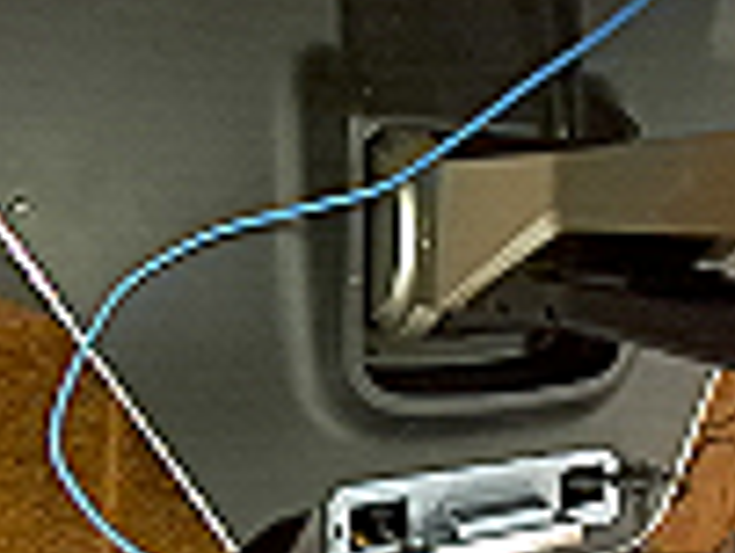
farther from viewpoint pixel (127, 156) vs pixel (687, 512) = pixel (687, 512)
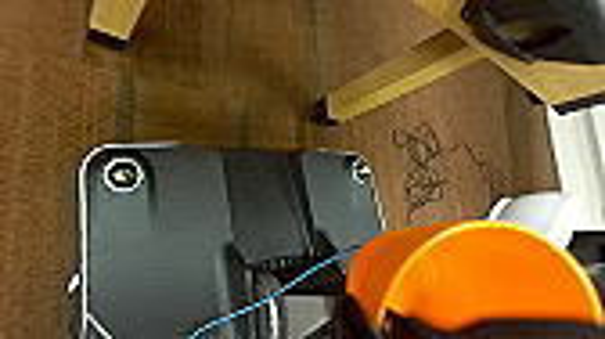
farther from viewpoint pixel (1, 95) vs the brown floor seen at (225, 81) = brown floor seen at (225, 81)
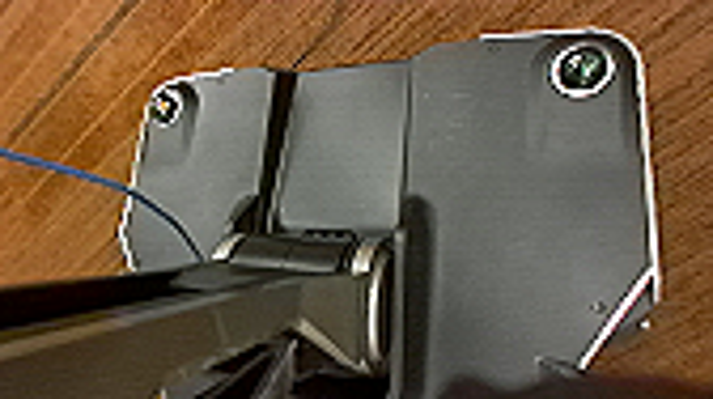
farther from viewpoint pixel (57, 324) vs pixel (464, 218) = pixel (464, 218)
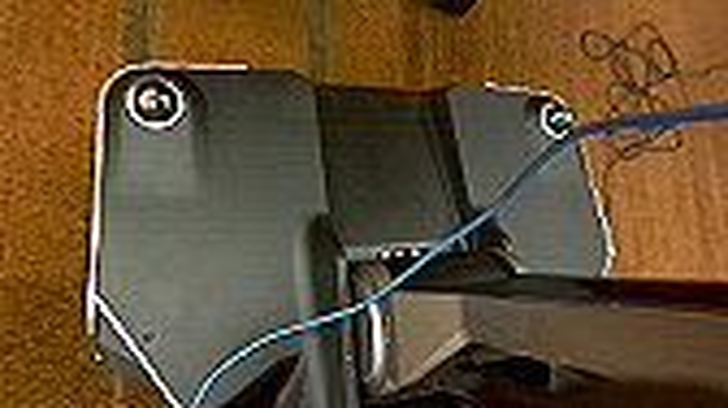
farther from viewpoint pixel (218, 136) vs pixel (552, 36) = pixel (552, 36)
